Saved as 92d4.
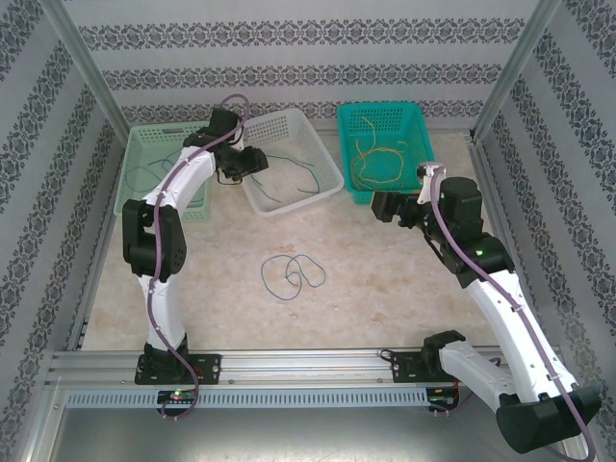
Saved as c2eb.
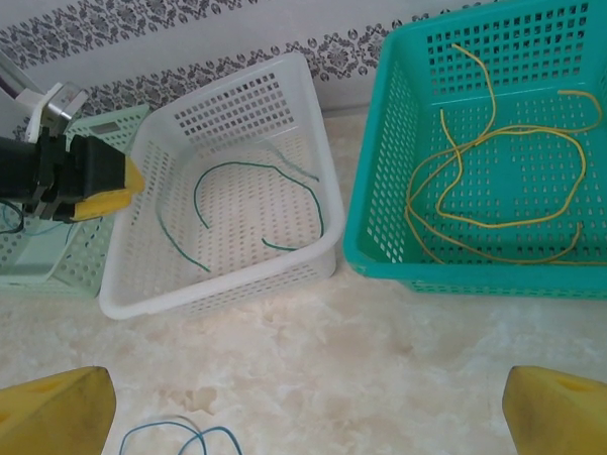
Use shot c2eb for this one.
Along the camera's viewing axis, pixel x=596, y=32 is 41.5 centimetres out.
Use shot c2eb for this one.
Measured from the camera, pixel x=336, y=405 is 35.9 centimetres away.
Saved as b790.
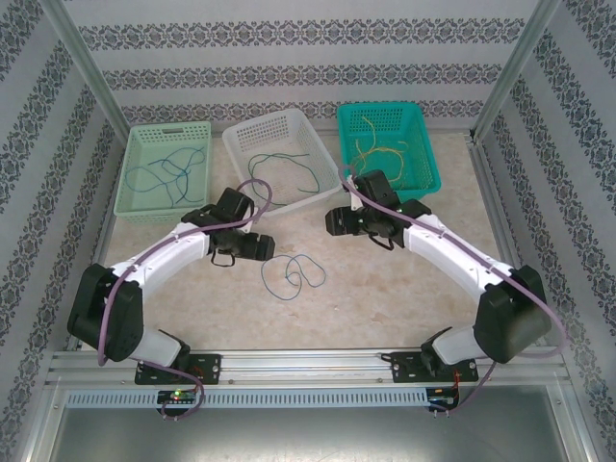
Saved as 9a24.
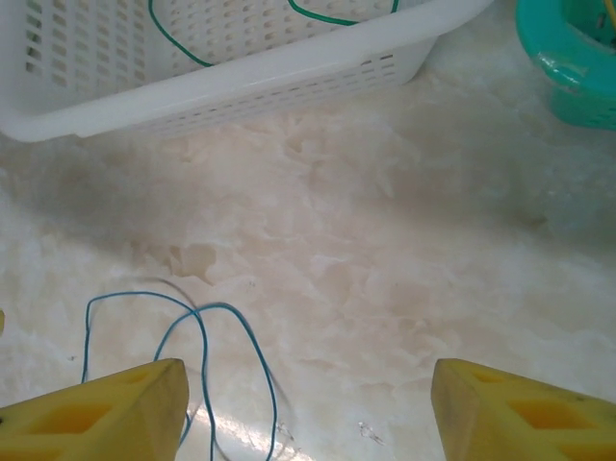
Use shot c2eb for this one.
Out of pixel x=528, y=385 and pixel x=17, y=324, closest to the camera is pixel x=528, y=385.
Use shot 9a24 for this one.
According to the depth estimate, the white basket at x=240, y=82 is 15.5 centimetres from the camera.
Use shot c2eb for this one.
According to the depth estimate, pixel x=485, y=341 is 34.5 centimetres from the camera.
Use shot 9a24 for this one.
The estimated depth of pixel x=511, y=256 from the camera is 21.1 centimetres.
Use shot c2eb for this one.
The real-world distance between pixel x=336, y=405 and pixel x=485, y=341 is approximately 14.5 centimetres.
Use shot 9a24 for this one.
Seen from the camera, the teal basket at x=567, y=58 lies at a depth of 12.0 centimetres.
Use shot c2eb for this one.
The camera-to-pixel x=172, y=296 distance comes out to 36.6 centimetres.
